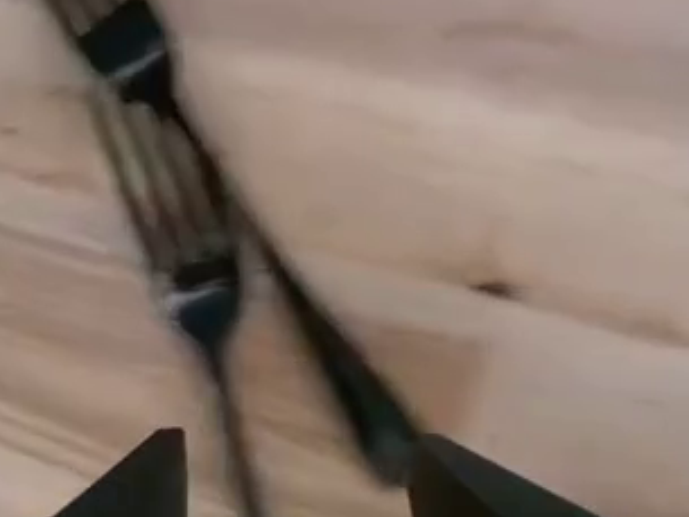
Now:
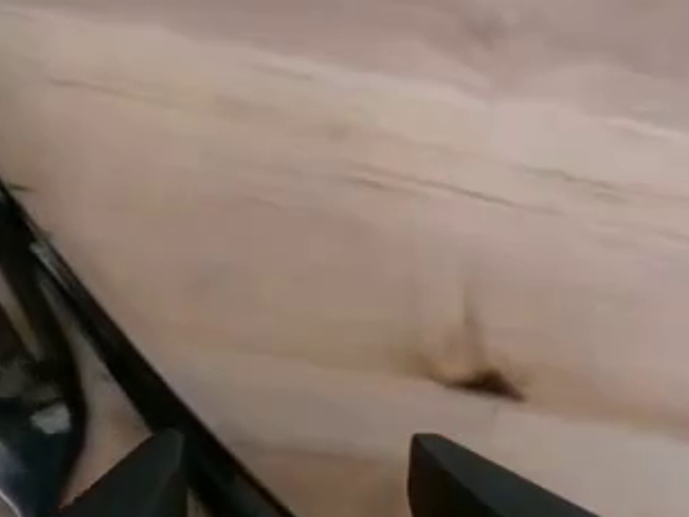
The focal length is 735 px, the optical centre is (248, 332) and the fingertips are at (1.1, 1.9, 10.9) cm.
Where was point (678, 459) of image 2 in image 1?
[618, 345]
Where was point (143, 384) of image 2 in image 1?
[286, 277]
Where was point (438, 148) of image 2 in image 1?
[473, 139]
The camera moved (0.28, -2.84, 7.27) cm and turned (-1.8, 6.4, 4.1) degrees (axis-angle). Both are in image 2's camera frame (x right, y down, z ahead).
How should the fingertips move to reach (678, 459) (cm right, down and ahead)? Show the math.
Match in image 1: (618, 345)
Lens distortion: small
Without the rotation = (618, 345) rotated by (1.8, -6.4, -4.1) degrees = (520, 299)
Disparity in y = 299 − 459 = -160 px
Pixels from centre = 299 − 332 = -33 px
Depth = (focal length × move down − pixels from centre × move ahead) ÷ disparity = (735 × (-2.84) − (-33) × 7.27) ÷ (-160) = (-2087.4 − (-239.91)) ÷ (-160) = -1847.49 ÷ (-160) = 11.5 cm
Right of the camera = (x − centre x) × depth ÷ focal length = (678 − 248) × 11.5 ÷ 735 = 6.7 cm
Down from the camera = (y − centre y) × depth ÷ focal length = (459 − 332) × 11.5 ÷ 735 = 2.0 cm
Offset = (right, down, depth) − fingertips = (6.7, 2.0, 11.5) − (1.1, 1.9, 10.9) = (5.6, 0.1, 0.6) cm
Would the fingertips close on that exact spot? no
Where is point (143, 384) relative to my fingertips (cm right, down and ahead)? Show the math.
Match in image 1: (286, 277)
Lens distortion: small
Without the rotation = (286, 277) rotated by (1.8, -6.4, -4.1) degrees = (199, 254)
Disparity in y = 254 − 384 = -130 px
Pixels from centre = 254 − 332 = -78 px
Depth = (focal length × move down − pixels from centre × move ahead) ÷ disparity = (735 × (-2.84) − (-78) × 7.27) ÷ (-130) = (-2087.4 − (-567.06)) ÷ (-130) = -1520.34 ÷ (-130) = 11.7 cm
Right of the camera = (x − centre x) × depth ÷ focal length = (143 − 248) × 11.7 ÷ 735 = -1.7 cm
Down from the camera = (y − centre y) × depth ÷ focal length = (384 − 332) × 11.7 ÷ 735 = 0.8 cm
Offset = (right, down, depth) − fingertips = (-1.7, 0.8, 11.7) − (1.1, 1.9, 10.9) = (-2.8, -1.1, 0.8) cm
Would the fingertips close on that exact spot? maybe
